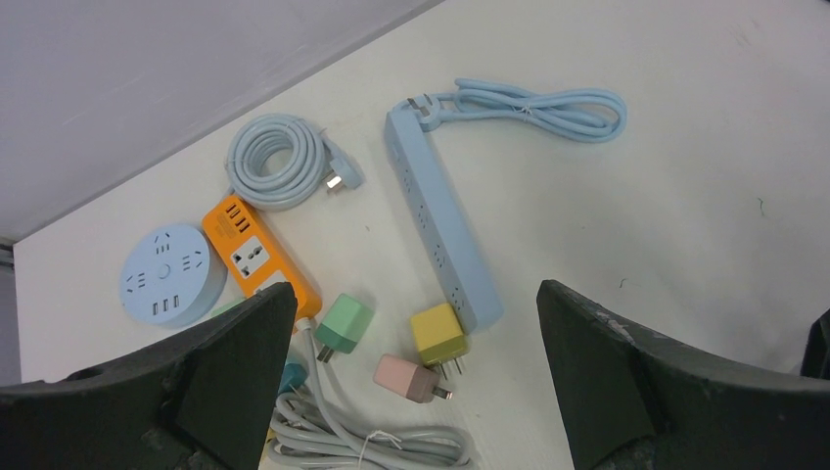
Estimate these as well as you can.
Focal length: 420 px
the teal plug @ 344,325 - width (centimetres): 3.7
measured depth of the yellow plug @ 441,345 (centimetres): 35.2
